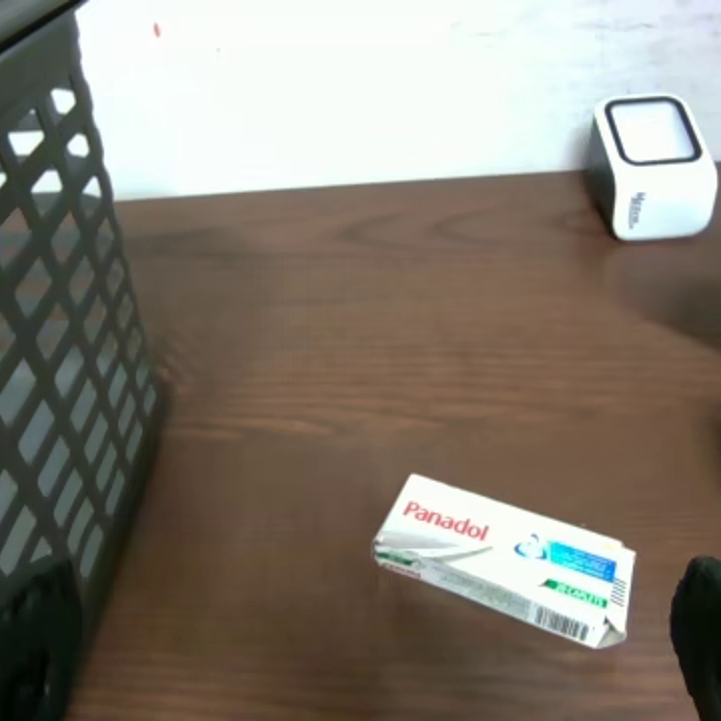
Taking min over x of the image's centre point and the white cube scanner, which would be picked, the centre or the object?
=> the centre
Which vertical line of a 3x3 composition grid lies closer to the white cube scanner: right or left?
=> right
